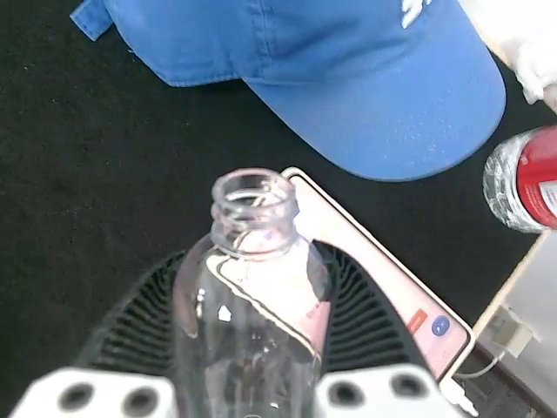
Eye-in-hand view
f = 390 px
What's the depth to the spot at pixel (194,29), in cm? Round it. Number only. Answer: 20
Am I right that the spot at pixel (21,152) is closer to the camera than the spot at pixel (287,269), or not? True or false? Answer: false
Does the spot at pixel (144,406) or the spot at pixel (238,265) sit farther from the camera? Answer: spot at pixel (238,265)
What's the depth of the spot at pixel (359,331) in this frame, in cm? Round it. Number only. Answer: 10
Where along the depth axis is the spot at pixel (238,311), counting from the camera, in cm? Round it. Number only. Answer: 11
